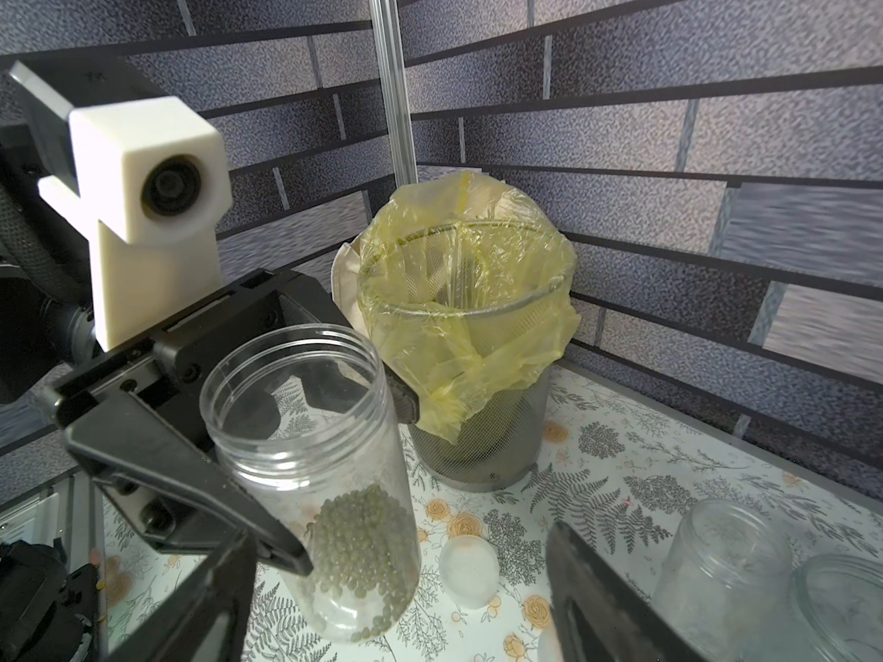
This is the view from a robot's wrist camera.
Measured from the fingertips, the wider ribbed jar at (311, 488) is 33 millimetres away.
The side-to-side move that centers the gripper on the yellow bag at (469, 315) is 63 millimetres right.
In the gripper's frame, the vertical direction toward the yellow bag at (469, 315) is down.
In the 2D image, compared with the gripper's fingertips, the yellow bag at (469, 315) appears higher.
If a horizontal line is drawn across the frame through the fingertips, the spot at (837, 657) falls below it.
